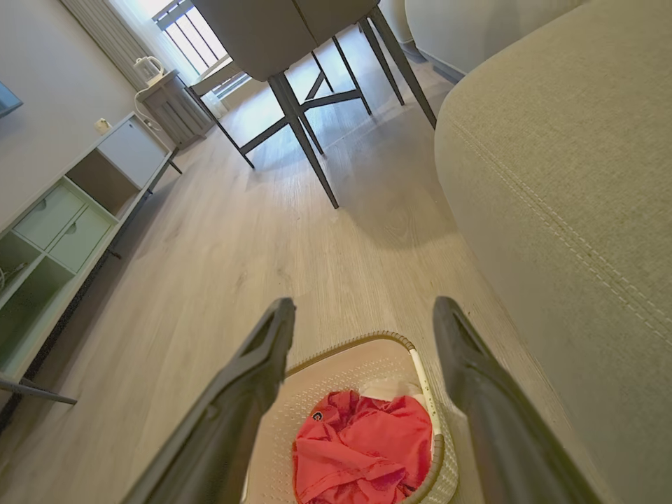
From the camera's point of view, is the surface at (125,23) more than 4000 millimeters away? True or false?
false
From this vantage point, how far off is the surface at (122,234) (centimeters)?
I'd say 245.6 centimeters.
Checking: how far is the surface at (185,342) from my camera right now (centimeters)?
Estimated at 107.6 centimeters.
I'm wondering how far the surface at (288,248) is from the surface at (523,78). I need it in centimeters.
Around 86.0 centimeters, point to point.
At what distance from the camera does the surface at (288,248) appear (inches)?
About 43.9 inches.
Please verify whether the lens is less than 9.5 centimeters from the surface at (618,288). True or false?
false
